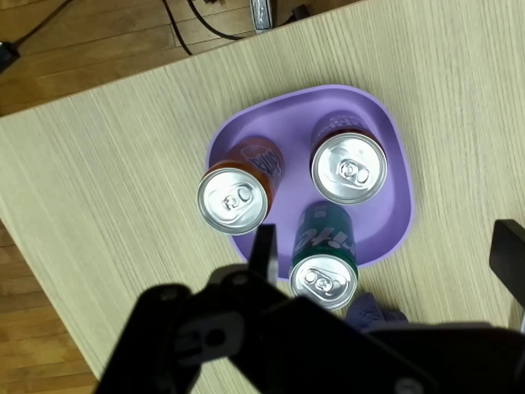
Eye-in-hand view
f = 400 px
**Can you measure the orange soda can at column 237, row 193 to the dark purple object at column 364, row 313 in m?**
0.200 meters

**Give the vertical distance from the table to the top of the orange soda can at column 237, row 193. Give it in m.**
0.108 meters

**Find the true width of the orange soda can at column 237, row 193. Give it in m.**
0.052 meters

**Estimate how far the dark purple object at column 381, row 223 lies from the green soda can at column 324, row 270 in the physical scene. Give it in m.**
0.120 meters

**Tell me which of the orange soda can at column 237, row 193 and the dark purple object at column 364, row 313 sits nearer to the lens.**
the orange soda can

